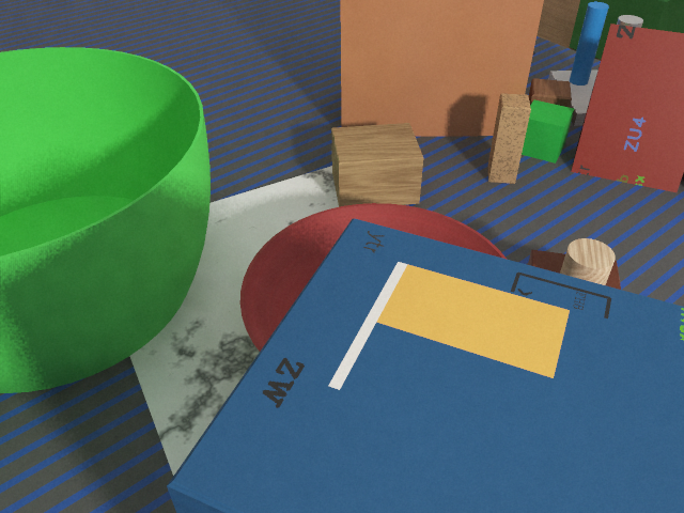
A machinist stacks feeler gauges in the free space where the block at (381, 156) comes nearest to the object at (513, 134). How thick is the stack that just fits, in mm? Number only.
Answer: 57
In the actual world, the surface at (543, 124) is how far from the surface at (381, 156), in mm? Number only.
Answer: 138
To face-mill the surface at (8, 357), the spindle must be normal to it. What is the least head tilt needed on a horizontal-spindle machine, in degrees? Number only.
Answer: 13
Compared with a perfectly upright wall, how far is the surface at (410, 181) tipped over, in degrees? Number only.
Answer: 0
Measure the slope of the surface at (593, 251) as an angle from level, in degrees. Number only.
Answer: 0
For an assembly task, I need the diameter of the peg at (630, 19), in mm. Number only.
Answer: 19
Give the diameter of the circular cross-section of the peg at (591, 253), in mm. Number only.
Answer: 23
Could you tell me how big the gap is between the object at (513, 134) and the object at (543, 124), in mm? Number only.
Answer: 23
